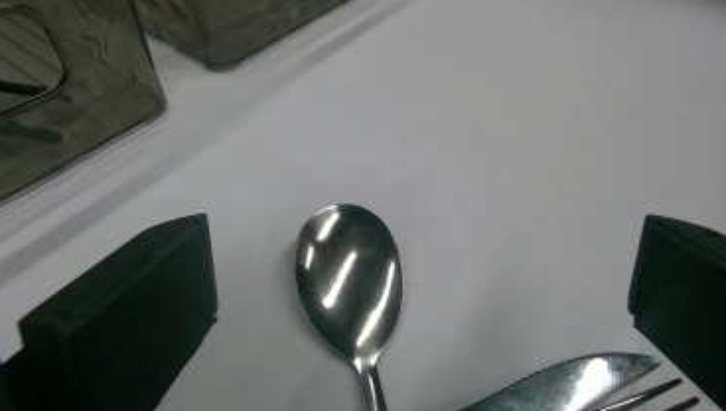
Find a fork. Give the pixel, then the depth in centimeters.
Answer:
(675,410), 12.6 centimeters

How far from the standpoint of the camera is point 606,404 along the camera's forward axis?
0.125m

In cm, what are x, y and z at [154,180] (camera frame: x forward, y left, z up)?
(17.3, 8.2, 1.0)

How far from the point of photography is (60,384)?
53 millimetres

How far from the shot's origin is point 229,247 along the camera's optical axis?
15.5cm

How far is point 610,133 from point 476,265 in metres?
0.116

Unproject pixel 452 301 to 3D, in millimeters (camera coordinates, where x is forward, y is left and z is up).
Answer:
(147, -31, -33)

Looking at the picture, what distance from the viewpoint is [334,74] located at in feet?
0.741

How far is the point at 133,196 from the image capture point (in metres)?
0.168

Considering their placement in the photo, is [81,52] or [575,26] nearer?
[81,52]

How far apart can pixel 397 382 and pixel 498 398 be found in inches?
1.17

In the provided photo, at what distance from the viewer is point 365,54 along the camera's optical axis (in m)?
0.239

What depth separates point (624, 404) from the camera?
12.5 cm

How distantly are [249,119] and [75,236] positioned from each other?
3.27 inches

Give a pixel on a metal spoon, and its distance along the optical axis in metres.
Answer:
[352,283], 0.139 metres

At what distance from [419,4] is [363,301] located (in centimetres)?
22.3

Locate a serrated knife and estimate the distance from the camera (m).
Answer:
(545,398), 0.124 m

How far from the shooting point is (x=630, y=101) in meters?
0.229

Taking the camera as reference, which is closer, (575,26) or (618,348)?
(618,348)

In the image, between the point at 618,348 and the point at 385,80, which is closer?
the point at 618,348
